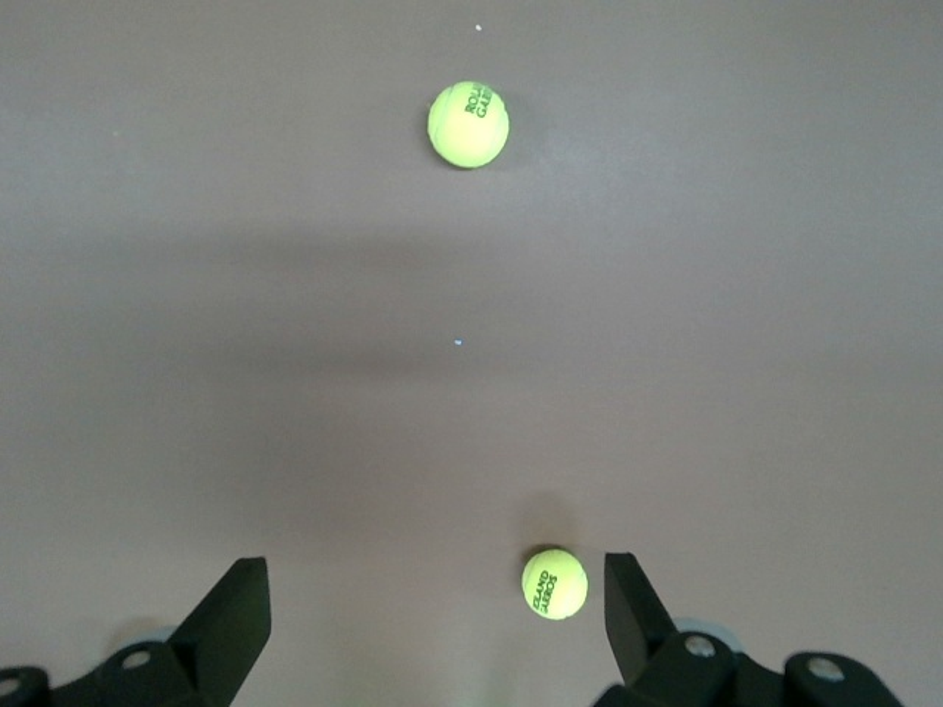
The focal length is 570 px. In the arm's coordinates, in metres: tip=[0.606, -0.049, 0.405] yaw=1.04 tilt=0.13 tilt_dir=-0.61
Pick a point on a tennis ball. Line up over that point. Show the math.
Tennis ball: pixel (469, 125)
Going straight down, the gripper lands at: (463, 315)
Offset right in the image ~ 0.008 m
Offset up in the image ~ 0.167 m
Image right, in the arm's axes = (cos(yaw), sin(yaw)) = (cos(1.04), sin(1.04)) = (0.506, 0.862)
Image up, in the arm's axes = (-sin(yaw), cos(yaw)) = (-0.862, 0.506)
Move = offset right * image right + offset up * image up = 0.008 * (0.506, 0.862) + 0.167 * (-0.862, 0.506) = (-0.140, 0.091) m
New position = tip + move = (0.606, -0.049) + (-0.140, 0.091) = (0.466, 0.042) m
Distance to move = sqrt((-0.140)**2 + 0.091**2) = 0.167 m
Already lined up (within 0.02 m)? 0.167 >= 0.02, so no
